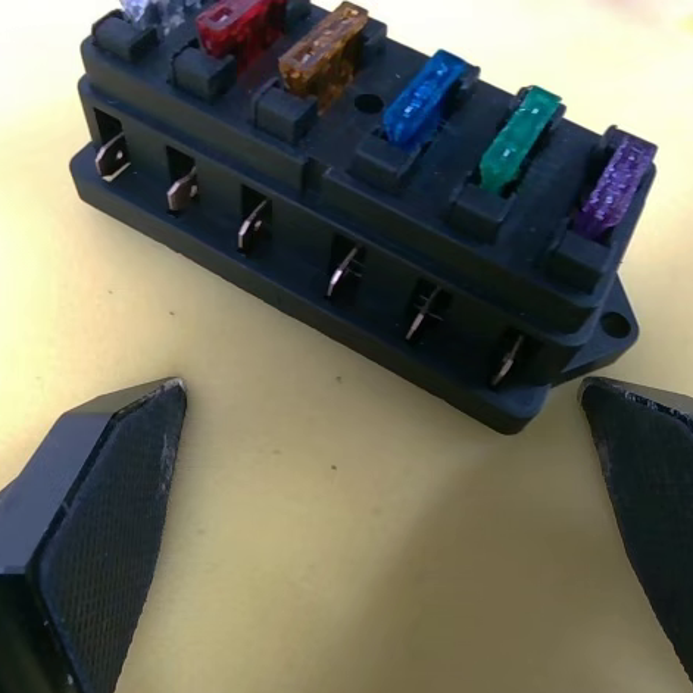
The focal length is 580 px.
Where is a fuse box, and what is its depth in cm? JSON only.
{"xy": [417, 209], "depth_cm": 8.7}
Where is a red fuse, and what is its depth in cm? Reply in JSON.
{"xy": [240, 28], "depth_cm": 9.3}
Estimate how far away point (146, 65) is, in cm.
9.6
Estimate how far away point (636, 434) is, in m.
0.086
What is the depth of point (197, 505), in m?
0.094
